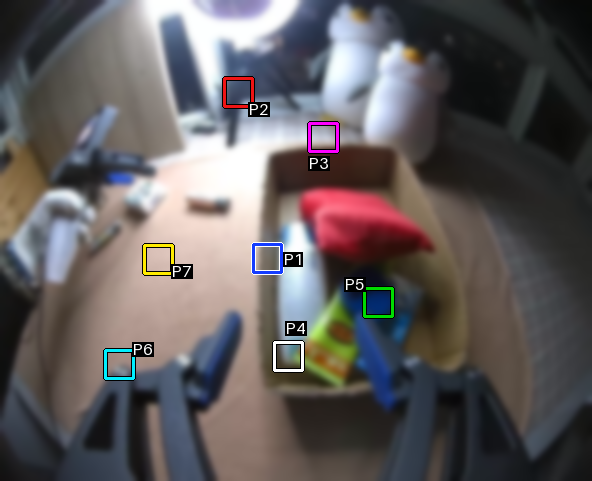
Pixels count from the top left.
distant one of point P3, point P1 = point P3
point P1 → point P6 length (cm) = 24
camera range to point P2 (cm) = 34
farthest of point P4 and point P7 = point P7
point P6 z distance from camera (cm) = 20
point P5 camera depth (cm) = 18
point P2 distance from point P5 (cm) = 42
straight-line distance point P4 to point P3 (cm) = 37
